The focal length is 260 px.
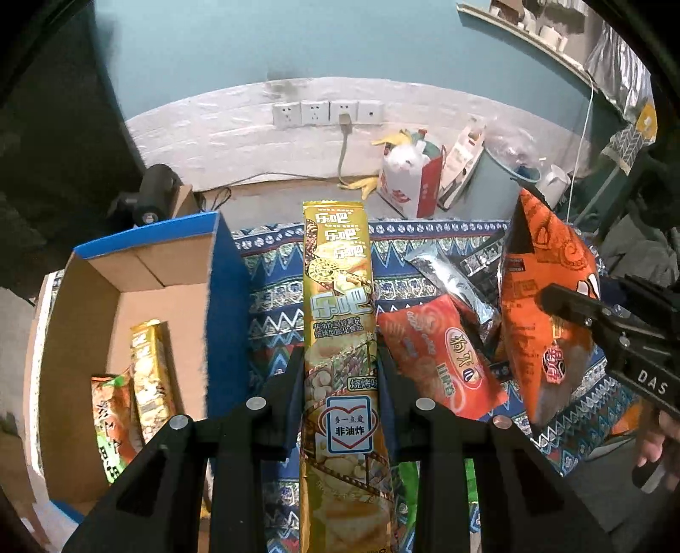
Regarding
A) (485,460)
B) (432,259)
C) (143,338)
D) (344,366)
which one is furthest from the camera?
(432,259)

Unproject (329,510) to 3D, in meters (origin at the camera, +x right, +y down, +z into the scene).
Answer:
(-0.004, 0.086, 0.073)

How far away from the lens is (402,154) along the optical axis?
637 millimetres

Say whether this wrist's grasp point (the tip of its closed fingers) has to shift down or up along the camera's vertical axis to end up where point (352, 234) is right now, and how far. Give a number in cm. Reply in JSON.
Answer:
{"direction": "up", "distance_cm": 6.5}

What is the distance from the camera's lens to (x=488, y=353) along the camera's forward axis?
0.895 feet

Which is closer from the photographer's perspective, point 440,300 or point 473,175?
point 440,300

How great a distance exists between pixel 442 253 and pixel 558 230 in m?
0.20

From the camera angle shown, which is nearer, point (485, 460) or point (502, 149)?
point (485, 460)

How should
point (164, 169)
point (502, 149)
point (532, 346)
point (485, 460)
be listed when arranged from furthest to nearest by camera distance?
point (164, 169)
point (502, 149)
point (532, 346)
point (485, 460)

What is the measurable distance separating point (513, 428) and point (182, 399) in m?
0.29

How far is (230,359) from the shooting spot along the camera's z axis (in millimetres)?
193

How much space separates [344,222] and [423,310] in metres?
0.15

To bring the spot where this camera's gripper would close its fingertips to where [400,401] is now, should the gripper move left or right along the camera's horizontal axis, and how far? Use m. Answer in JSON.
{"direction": "right", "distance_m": 0.022}

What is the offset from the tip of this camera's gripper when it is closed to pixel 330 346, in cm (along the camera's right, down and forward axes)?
(-0.3, -0.9, -2.2)

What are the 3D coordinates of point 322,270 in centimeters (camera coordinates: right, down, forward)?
(-0.8, -0.8, 13.5)

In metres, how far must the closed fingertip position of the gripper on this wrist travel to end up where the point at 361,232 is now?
0.07

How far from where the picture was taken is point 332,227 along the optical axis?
0.15 meters

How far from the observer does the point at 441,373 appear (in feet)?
0.76

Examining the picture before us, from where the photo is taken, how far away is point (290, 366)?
0.331ft

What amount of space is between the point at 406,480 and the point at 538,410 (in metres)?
0.12

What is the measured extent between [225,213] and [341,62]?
24.84 inches

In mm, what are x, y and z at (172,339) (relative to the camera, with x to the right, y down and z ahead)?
(-197, 62, 260)

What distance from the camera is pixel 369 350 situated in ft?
0.36

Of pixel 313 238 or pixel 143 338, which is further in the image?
pixel 143 338

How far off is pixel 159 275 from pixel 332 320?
26.7cm

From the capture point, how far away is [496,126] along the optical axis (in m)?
0.61

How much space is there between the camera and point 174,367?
24.4 centimetres
